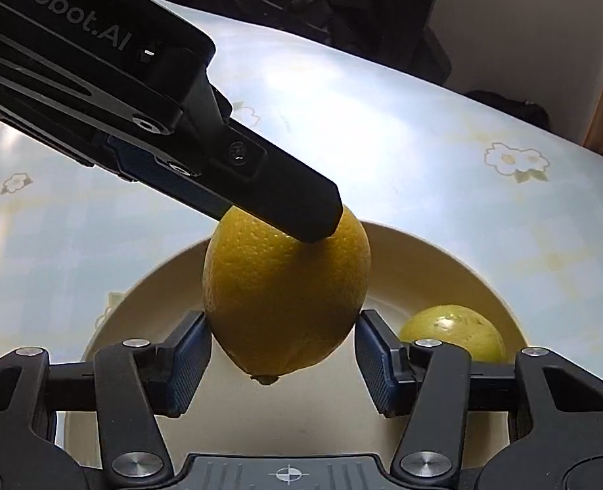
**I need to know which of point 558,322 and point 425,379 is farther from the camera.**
point 558,322

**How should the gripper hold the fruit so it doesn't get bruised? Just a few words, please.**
Gently, with light, even pressure.

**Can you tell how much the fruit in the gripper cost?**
No, I can't tell its price from a photo.

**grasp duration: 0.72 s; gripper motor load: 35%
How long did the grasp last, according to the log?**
The grasp lasted 0.72 seconds.

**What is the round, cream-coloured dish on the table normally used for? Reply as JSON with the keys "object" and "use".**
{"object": "round cream-coloured dish", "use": "holding or serving food"}

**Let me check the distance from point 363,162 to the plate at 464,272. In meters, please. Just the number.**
0.115

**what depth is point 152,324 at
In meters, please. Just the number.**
0.224

